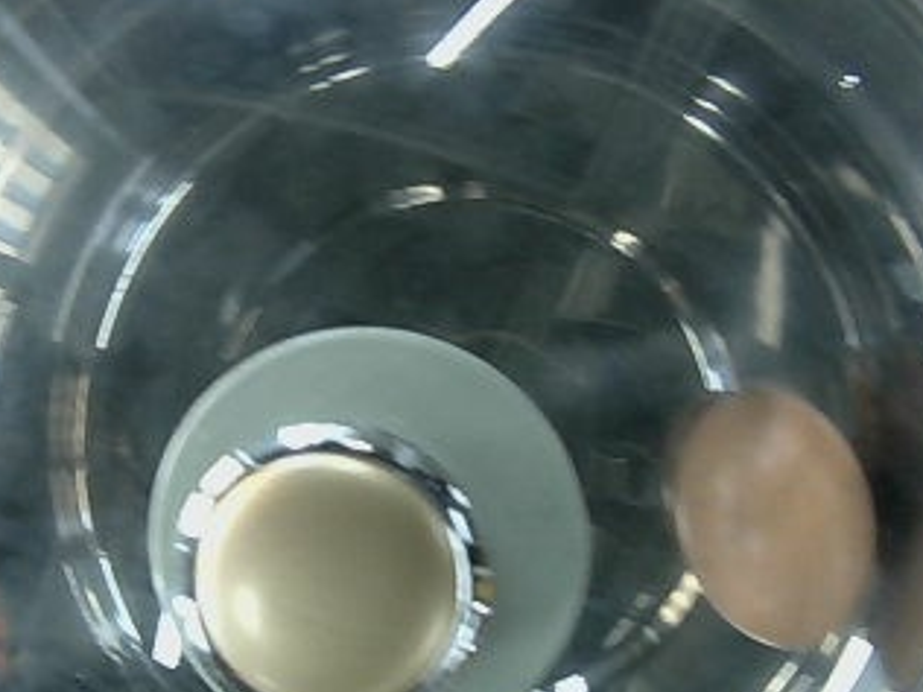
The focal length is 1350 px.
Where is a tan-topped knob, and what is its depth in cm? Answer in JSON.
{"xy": [328, 559], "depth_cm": 18.6}
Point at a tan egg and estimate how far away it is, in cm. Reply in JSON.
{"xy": [772, 497], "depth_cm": 28.7}
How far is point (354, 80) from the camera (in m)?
0.292
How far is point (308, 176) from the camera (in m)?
0.312
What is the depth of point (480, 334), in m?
0.331
